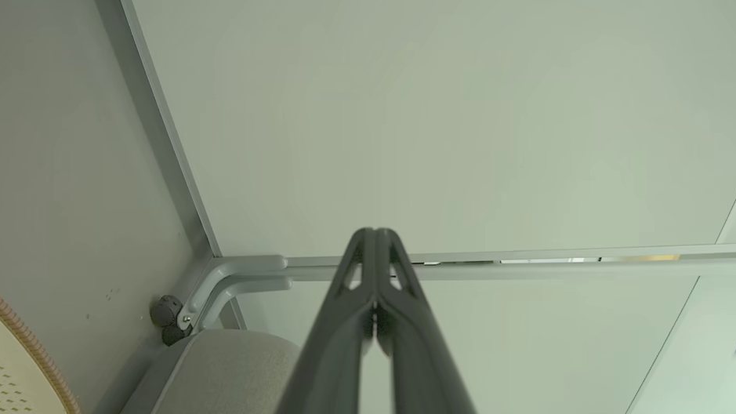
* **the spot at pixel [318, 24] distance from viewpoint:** 64.6 centimetres.
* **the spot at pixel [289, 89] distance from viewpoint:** 70.6 centimetres.
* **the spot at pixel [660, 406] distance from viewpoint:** 112.4 centimetres.
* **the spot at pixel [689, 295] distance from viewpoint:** 90.2 centimetres.
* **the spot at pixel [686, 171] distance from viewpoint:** 74.2 centimetres.
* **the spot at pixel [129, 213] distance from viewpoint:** 72.0 centimetres.
